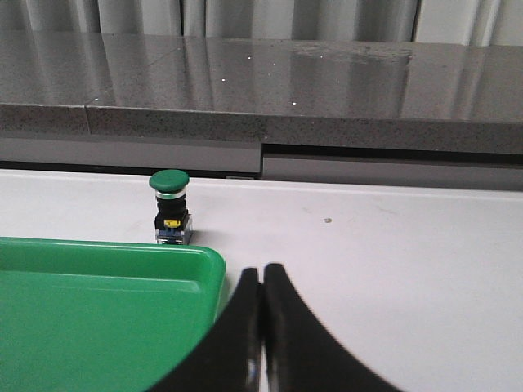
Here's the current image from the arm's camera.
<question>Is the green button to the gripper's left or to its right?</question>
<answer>left</answer>
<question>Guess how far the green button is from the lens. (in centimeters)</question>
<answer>approx. 38.5 centimetres</answer>
